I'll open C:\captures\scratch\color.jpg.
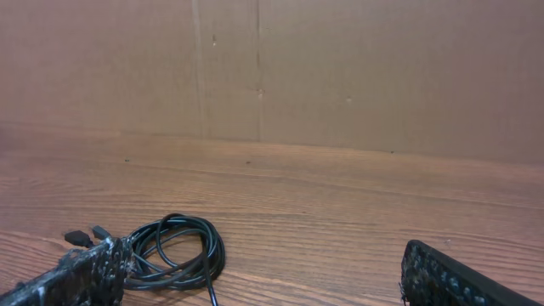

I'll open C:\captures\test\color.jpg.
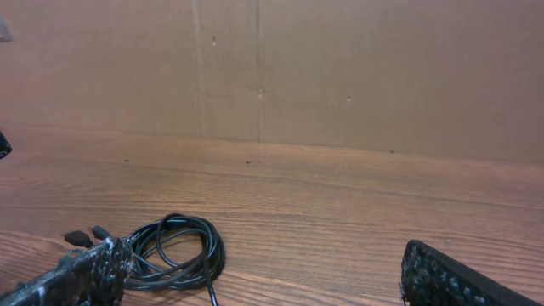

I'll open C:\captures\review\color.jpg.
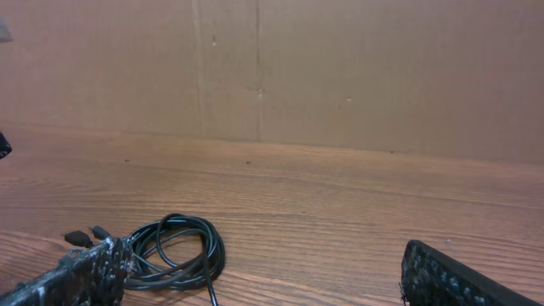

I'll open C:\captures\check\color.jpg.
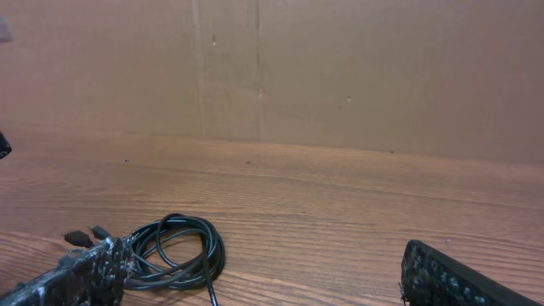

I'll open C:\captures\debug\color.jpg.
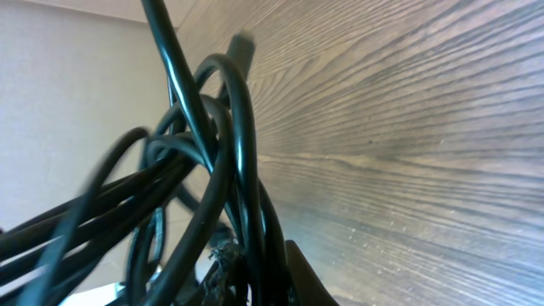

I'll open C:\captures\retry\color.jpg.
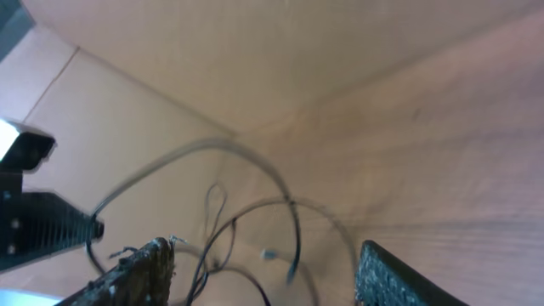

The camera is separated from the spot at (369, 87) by 524 mm.
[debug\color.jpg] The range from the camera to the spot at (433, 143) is 226 mm.
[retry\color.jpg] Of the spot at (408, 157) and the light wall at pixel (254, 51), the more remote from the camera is the light wall at pixel (254, 51).
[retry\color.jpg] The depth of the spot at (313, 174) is 566 mm.
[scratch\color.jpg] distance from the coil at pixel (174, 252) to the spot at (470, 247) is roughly 370 mm
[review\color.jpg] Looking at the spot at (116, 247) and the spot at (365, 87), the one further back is the spot at (365, 87).
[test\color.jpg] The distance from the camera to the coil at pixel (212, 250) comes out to 315 mm.
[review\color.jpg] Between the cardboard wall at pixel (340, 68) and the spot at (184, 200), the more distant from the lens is the cardboard wall at pixel (340, 68).
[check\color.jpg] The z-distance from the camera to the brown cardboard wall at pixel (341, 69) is 560 mm.
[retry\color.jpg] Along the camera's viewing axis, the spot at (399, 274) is 68 mm out.
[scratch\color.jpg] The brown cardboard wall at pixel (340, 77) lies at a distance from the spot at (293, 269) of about 398 mm.
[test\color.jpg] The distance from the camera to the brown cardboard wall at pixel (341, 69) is 560 mm.
